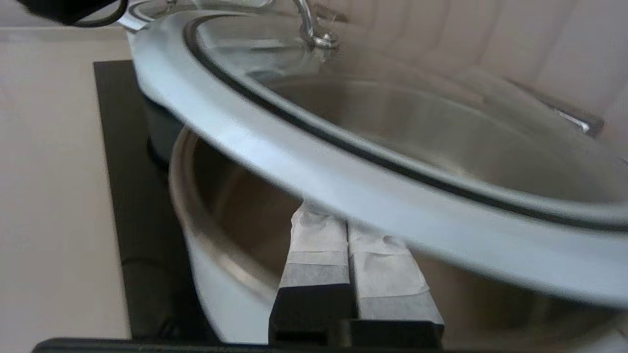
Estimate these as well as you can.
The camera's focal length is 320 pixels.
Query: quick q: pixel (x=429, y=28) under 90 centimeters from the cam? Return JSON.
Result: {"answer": true}
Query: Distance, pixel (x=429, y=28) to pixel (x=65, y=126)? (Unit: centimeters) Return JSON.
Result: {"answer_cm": 53.9}
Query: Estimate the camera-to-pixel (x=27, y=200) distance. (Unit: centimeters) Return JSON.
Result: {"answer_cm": 31.6}
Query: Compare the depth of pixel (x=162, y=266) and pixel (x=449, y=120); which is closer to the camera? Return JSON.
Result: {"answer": "pixel (x=162, y=266)"}
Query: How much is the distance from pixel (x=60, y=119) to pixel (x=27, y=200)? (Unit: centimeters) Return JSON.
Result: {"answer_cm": 18.9}
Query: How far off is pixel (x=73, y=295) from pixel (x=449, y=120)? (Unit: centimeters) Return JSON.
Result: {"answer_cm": 36.5}
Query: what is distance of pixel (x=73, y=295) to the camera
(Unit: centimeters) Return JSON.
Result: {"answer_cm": 23.8}
